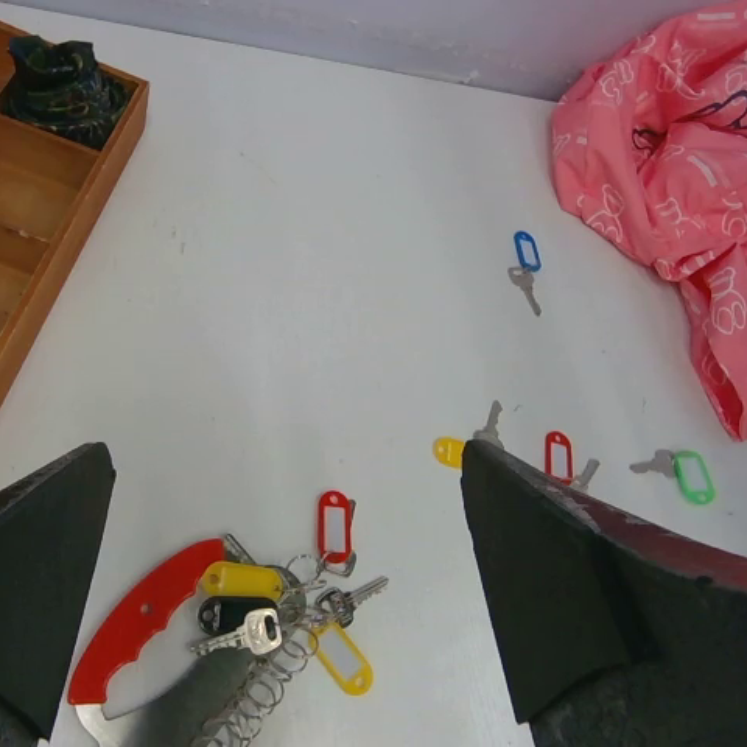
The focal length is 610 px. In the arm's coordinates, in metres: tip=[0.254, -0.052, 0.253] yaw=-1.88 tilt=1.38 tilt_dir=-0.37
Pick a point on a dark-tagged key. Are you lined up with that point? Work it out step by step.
Dark-tagged key: pixel (223, 613)
Where the gripper would land if lowered straight down: (175, 592)
Gap right in the picture ≈ 0.029 m
Gap up in the picture ≈ -0.011 m
Picture right, in the arm's axes = (cos(yaw), sin(yaw)) = (cos(-1.88), sin(-1.88)) = (-0.304, -0.953)
Picture up, in the arm's axes = (-sin(yaw), cos(yaw)) = (0.953, -0.304)
Move = gap right × picture right + gap up × picture up = 0.029 × (-0.304, -0.953) + (-0.011) × (0.953, -0.304) = (-0.019, -0.024) m
Goal = tip + move = (0.254, -0.052) + (-0.019, -0.024) = (0.235, -0.076) m
Length of the move = √((-0.019)² + (-0.024)²) = 0.031 m
Lined up (within 0.02 m)? 0.031 ≥ 0.02, so no
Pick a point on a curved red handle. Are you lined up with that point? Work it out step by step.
Curved red handle: pixel (143, 613)
Where the gripper would land if lowered straight down: (175, 592)
Gap right in the picture ≈ -0.016 m
Gap up in the picture ≈ -0.011 m
Picture right, in the arm's axes = (cos(yaw), sin(yaw)) = (cos(-1.88), sin(-1.88)) = (-0.304, -0.953)
Picture up, in the arm's axes = (-sin(yaw), cos(yaw)) = (0.953, -0.304)
Move = gap right × picture right + gap up × picture up = -0.016 × (-0.304, -0.953) + (-0.011) × (0.953, -0.304) = (-0.006, 0.019) m
Goal = tip + move = (0.254, -0.052) + (-0.006, 0.019) = (0.248, -0.033) m
Length of the move = √((-0.006)² + 0.019²) = 0.01992 m
Lined up (within 0.02 m)? 0.01992 < 0.02, so yes
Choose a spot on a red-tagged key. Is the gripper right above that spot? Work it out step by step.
Red-tagged key: pixel (336, 509)
Where the gripper would land if lowered straight down: (175, 592)
Gap right in the picture ≈ 0.104 m
Gap up in the picture ≈ 0.058 m
Picture right, in the arm's axes = (cos(yaw), sin(yaw)) = (cos(-1.88), sin(-1.88)) = (-0.304, -0.953)
Picture up, in the arm's axes = (-sin(yaw), cos(yaw)) = (0.953, -0.304)
Move = gap right × picture right + gap up × picture up = 0.104 × (-0.304, -0.953) + 0.058 × (0.953, -0.304) = (0.024, -0.117) m
Goal = tip + move = (0.254, -0.052) + (0.024, -0.117) = (0.278, -0.169) m
Length of the move = √(0.024² + (-0.117)²) = 0.119 m
Lined up (within 0.02 m)? 0.119 ≥ 0.02, so no
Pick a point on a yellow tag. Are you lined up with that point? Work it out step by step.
Yellow tag: pixel (226, 579)
Where the gripper would land if lowered straight down: (175, 592)
Gap right in the picture ≈ 0.029 m
Gap up in the picture ≈ 0.008 m
Picture right, in the arm's axes = (cos(yaw), sin(yaw)) = (cos(-1.88), sin(-1.88)) = (-0.304, -0.953)
Picture up, in the arm's axes = (-sin(yaw), cos(yaw)) = (0.953, -0.304)
Move = gap right × picture right + gap up × picture up = 0.029 × (-0.304, -0.953) + 0.008 × (0.953, -0.304) = (-0.001, -0.030) m
Goal = tip + move = (0.254, -0.052) + (-0.001, -0.030) = (0.253, -0.082) m
Length of the move = √((-0.001)² + (-0.030)²) = 0.030 m
Lined up (within 0.02 m)? 0.030 ≥ 0.02, so no
